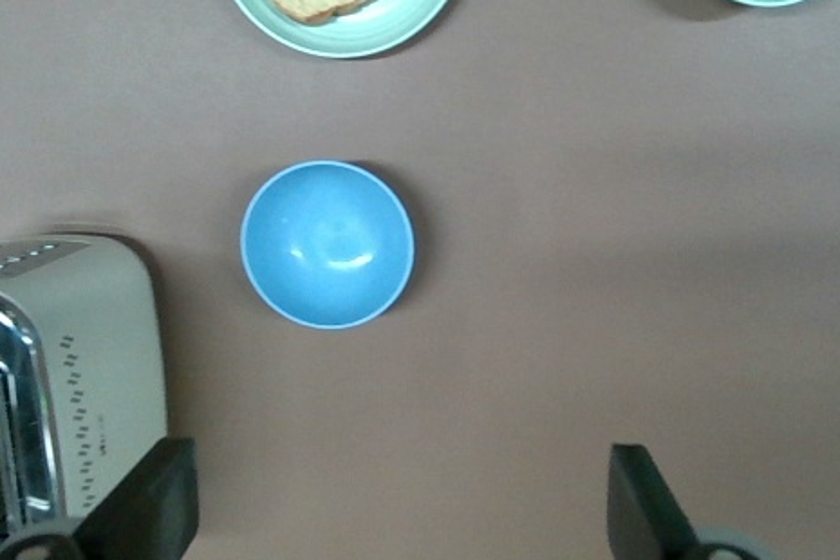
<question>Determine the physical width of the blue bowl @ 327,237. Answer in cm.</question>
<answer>13.4</answer>
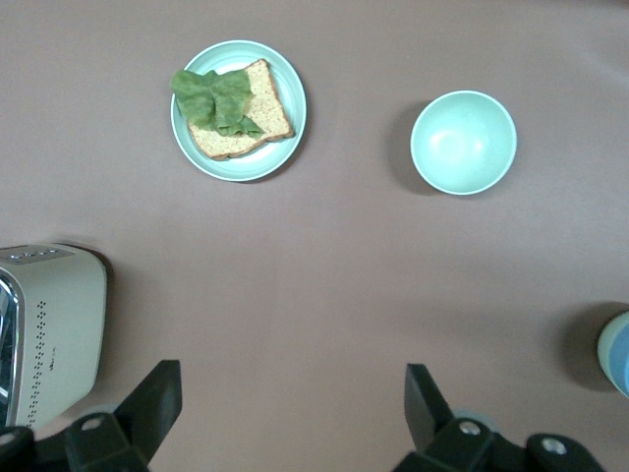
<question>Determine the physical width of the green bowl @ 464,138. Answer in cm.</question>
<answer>13.3</answer>
